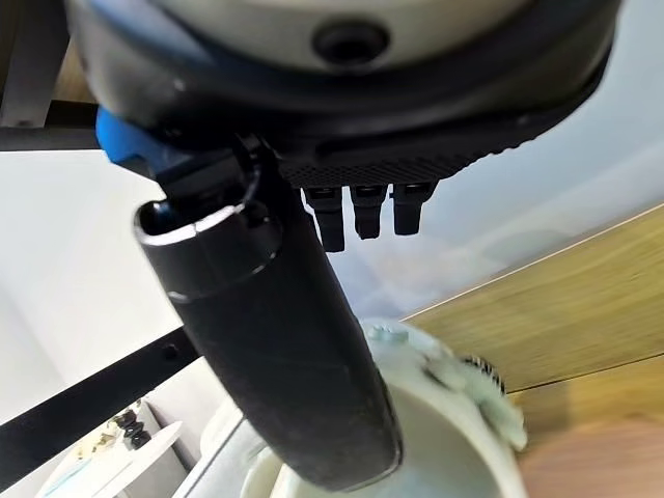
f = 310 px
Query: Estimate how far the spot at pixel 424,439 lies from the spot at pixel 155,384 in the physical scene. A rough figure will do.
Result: approx 15 cm
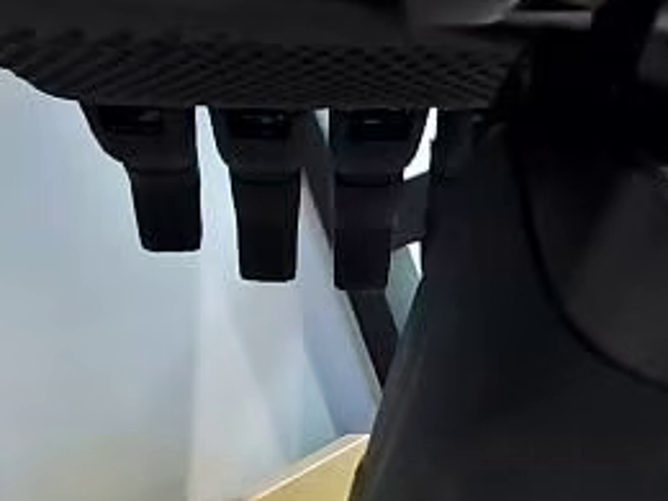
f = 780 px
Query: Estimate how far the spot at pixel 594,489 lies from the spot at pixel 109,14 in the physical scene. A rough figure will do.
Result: approx 6 cm
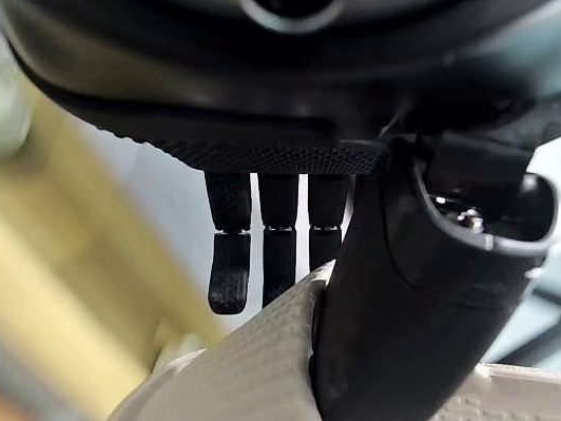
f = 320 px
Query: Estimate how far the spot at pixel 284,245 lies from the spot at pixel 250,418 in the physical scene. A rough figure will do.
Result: approx 9 cm
